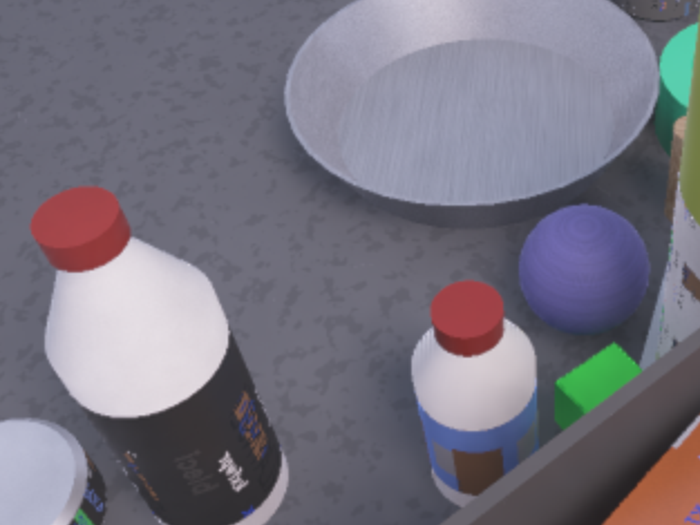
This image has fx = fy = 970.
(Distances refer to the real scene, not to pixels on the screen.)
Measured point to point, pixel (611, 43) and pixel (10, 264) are 411mm apart.
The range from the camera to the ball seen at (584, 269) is 475mm.
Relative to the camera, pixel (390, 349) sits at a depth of 541mm.
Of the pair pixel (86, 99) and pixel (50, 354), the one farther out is pixel (86, 99).
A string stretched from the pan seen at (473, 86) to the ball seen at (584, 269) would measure 239mm.
